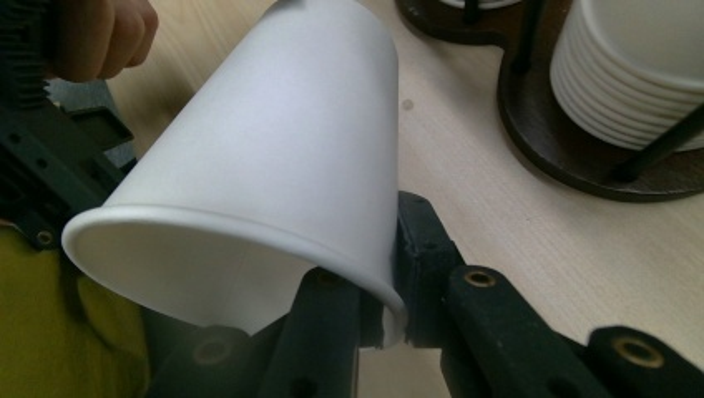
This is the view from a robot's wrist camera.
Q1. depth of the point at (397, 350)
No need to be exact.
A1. 156 mm

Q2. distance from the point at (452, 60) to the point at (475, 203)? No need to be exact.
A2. 79 mm

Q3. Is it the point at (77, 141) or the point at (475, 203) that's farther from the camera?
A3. the point at (475, 203)

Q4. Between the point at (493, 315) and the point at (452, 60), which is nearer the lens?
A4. the point at (493, 315)

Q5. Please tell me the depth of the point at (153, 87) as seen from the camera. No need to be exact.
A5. 240 mm

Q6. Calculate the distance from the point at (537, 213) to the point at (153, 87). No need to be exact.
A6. 243 mm

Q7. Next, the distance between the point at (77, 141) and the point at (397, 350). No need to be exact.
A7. 146 mm

